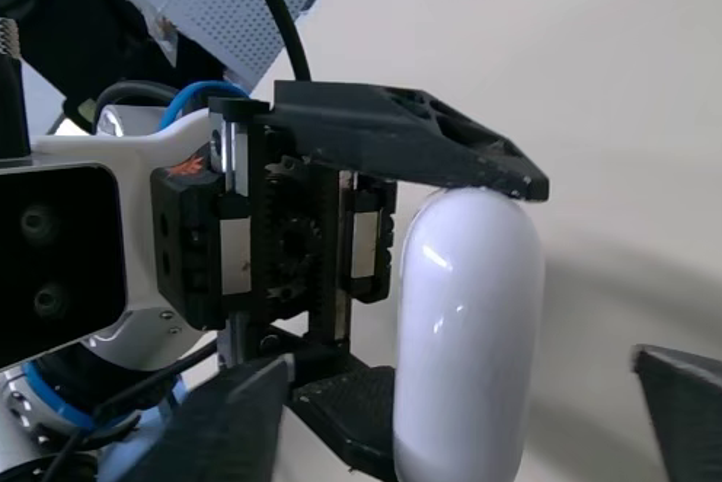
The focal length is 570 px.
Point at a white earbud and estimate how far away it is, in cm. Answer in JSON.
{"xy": [470, 255], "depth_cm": 8.6}
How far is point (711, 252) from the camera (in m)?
0.20
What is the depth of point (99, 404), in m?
0.27
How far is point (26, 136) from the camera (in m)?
0.14
